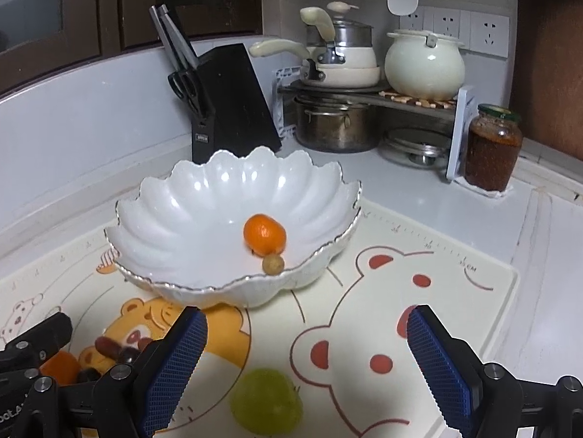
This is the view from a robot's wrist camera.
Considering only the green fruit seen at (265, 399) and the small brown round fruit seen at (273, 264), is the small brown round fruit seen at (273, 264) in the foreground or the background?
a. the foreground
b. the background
b
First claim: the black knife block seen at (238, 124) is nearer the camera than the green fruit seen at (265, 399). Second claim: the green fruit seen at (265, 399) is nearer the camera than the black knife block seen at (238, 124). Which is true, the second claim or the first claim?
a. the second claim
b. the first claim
a
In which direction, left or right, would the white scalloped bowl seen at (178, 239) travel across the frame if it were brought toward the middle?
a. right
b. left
a
